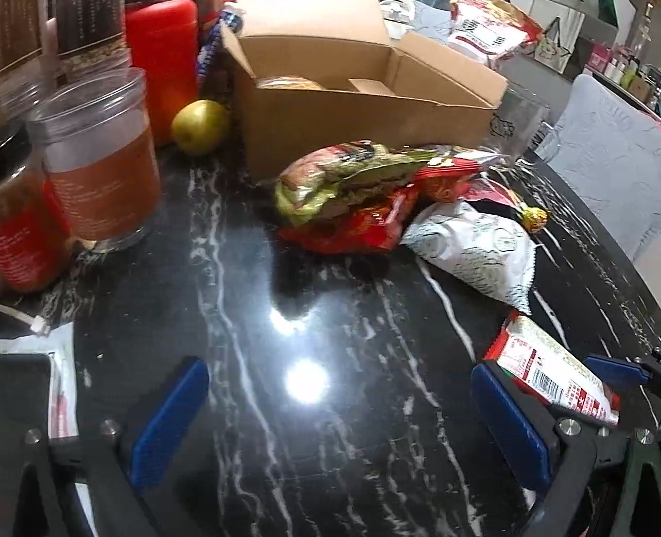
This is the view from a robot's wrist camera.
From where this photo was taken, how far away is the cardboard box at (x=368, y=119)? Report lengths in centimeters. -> It's 22.7 cm away.
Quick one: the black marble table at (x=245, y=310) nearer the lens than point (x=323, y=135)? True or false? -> true
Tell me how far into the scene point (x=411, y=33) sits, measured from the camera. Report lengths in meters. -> I'd say 0.357 m.
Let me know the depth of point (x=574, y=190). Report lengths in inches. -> Approximately 23.3 in.
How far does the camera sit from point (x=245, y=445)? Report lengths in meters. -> Somewhere near 0.132 m.
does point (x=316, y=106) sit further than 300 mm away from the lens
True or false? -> false
